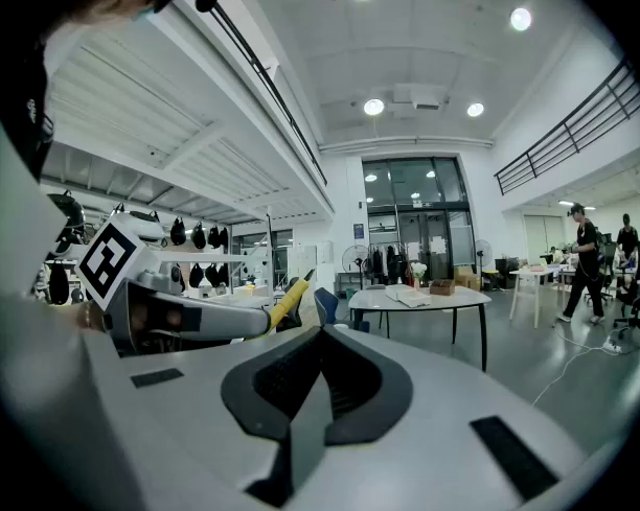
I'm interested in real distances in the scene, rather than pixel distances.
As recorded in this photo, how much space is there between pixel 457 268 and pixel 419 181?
3095mm

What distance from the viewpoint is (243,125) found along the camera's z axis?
1.141 m

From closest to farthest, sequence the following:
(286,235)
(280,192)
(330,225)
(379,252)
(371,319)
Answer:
(371,319), (280,192), (379,252), (330,225), (286,235)

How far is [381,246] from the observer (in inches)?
169.58

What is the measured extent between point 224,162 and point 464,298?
131.12 inches

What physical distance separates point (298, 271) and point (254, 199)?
232.9cm

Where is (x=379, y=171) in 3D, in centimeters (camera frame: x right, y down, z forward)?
(205.5, -291.2, 486.0)

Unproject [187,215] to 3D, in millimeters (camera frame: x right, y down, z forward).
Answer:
(-1281, -369, 1242)

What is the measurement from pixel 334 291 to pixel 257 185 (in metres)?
3.220

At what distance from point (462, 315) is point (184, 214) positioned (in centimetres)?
423.8

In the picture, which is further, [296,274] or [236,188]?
[296,274]

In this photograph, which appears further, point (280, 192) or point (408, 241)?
point (408, 241)

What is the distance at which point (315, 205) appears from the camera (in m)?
3.548

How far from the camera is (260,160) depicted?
207.6 centimetres

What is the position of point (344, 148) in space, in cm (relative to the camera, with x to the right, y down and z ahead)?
(78.9, -348.2, 447.7)

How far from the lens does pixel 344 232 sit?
186.63 inches

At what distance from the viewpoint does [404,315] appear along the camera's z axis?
2.725m

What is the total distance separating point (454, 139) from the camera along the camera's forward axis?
3416 millimetres

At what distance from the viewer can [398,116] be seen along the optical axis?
134.12 inches

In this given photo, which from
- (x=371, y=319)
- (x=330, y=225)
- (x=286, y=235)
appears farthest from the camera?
(x=286, y=235)

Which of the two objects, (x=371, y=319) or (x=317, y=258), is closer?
(x=371, y=319)

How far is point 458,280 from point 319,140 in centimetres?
606.8

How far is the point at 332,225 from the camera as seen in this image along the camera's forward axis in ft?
15.903
